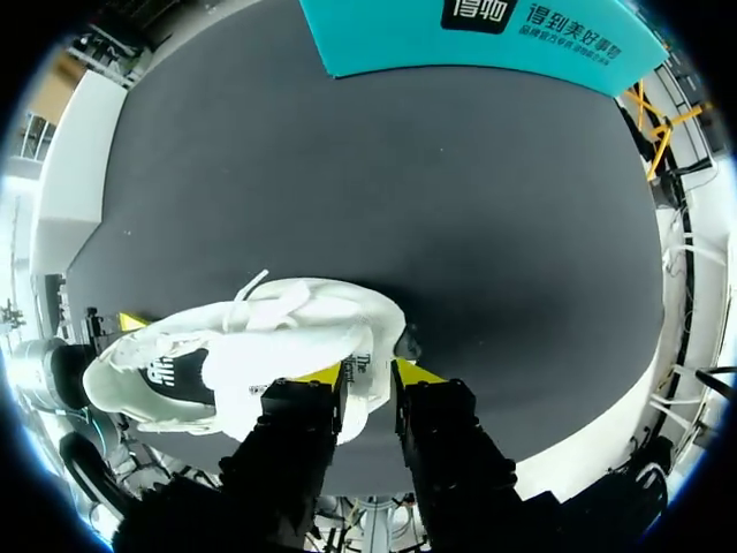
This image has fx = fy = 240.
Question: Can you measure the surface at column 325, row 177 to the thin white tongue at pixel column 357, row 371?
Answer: approx. 134 mm

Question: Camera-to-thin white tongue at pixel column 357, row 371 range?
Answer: approx. 119 mm

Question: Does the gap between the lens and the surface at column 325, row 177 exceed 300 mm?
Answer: no

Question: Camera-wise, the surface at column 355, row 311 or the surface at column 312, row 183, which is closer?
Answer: the surface at column 355, row 311

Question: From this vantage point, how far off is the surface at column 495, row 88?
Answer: approx. 155 mm

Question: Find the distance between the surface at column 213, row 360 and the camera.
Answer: approx. 112 mm

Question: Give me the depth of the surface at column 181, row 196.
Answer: approx. 181 mm

